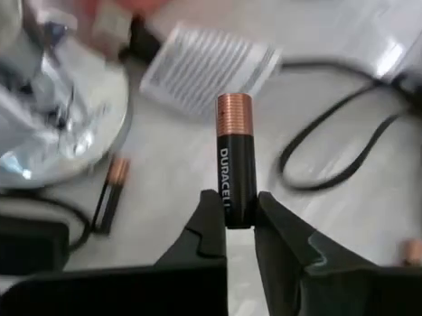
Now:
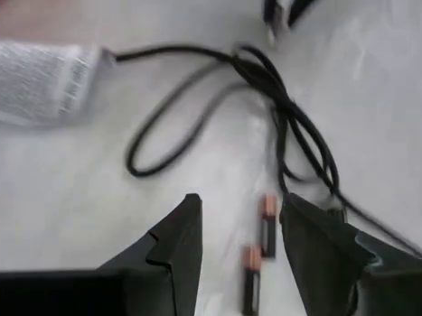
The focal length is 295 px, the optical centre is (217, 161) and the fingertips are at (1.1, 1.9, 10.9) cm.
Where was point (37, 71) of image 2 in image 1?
[224, 65]
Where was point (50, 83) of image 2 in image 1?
[229, 78]
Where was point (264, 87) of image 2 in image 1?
out of view
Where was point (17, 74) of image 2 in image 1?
[205, 66]
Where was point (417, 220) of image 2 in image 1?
out of view
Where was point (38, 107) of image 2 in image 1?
[207, 101]
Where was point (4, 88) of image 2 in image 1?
[188, 77]
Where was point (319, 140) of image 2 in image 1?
out of view
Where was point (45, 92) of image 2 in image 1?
[221, 86]
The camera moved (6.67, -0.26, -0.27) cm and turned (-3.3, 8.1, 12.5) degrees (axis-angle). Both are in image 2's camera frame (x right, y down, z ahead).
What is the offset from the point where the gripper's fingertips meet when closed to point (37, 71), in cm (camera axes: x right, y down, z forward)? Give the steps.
Match in image 1: (224, 65)
Lens distortion: small
Without the rotation = (224, 65) rotated by (3.3, -8.1, -12.5) degrees = (159, 50)
Disparity in x = 159 - 37 = 122 px
Pixels from centre = 159 - 217 = -58 px
Depth = (focal length * move right - pixels from centre * move ahead) / disparity = (295 * 6.67 - (-58) * (-0.27)) / 122 = (1967.65 - 15.66) / 122 = 1951.99 / 122 = 16.0 cm
Right of the camera = (x - centre x) * depth / focal length = (37 - 217) * 16.0 / 295 = -9.8 cm
Down from the camera = (y - centre y) * depth / focal length = (71 - 161) * 16.0 / 295 = -4.9 cm
Offset = (right, down, depth) - fingertips = (-9.8, -4.9, 16.0) - (1.1, 1.9, 10.9) = (-10.9, -6.8, 5.1) cm
Between the fingers? no
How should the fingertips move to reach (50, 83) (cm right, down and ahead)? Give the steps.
Match in image 1: (229, 78)
Lens distortion: small
Without the rotation = (229, 78) rotated by (3.3, -8.1, -12.5) degrees = (167, 63)
Disparity in x = 167 - 50 = 117 px
Pixels from centre = 167 - 217 = -50 px
Depth = (focal length * move right - pixels from centre * move ahead) / disparity = (295 * 6.67 - (-50) * (-0.27)) / 117 = (1967.65 - 13.5) / 117 = 1954.15 / 117 = 16.7 cm
Right of the camera = (x - centre x) * depth / focal length = (50 - 217) * 16.7 / 295 = -9.5 cm
Down from the camera = (y - centre y) * depth / focal length = (83 - 161) * 16.7 / 295 = -4.4 cm
Offset = (right, down, depth) - fingertips = (-9.5, -4.4, 16.7) - (1.1, 1.9, 10.9) = (-10.6, -6.3, 5.8) cm
Between the fingers? no
